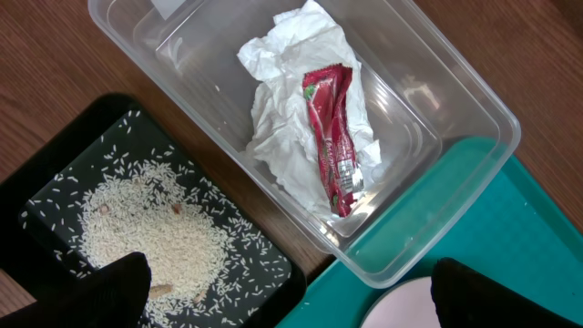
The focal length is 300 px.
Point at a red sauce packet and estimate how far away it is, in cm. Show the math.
Position in the image: (332, 137)
Endpoints: (326, 67), (334, 212)
Span in pixels = √((334 - 326)² + (212 - 67)²) = 145 px
Real span ≈ 13.3 cm
Distance = focal length · real span / span in pixels = 300 · 13.3 / 145 = 27.5 cm
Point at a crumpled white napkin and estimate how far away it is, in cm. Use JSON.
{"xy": [283, 137], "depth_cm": 27.0}
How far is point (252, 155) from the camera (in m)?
0.273
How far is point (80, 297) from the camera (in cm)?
6.5
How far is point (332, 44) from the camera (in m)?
0.286
